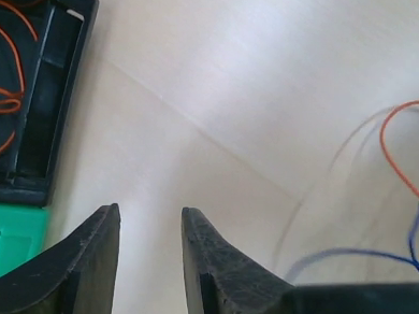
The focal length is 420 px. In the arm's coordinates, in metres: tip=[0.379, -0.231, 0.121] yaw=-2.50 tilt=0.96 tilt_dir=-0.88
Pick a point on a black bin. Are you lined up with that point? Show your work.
Black bin: at (49, 87)
Where the gripper would land, going straight down: (167, 207)
Error right in the picture ≈ -0.059 m
Error up in the picture ≈ 0.064 m
Picture right, in the arm's axes = (cos(yaw), sin(yaw)) = (cos(-2.50), sin(-2.50)) = (-0.801, -0.598)
Picture up, in the arm's axes = (-sin(yaw), cos(yaw)) = (0.598, -0.801)
Move = error right × picture right + error up × picture up = -0.059 × (-0.801, -0.598) + 0.064 × (0.598, -0.801) = (0.086, -0.016) m
Goal = tip + move = (0.379, -0.231) + (0.086, -0.016) = (0.465, -0.247) m
Length of the move = √(0.086² + (-0.016)²) = 0.087 m
Lined up (within 0.02 m)? 0.087 ≥ 0.02, so no
